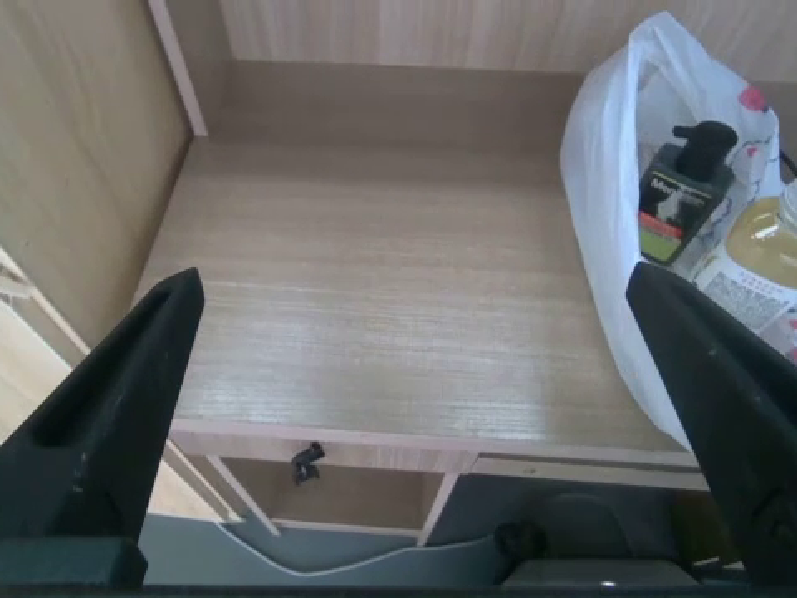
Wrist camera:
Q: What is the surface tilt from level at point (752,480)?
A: 86 degrees.
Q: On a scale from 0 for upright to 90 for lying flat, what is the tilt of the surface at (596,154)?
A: 5 degrees.
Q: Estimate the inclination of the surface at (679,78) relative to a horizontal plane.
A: 81 degrees.
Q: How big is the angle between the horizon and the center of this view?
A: 56 degrees.
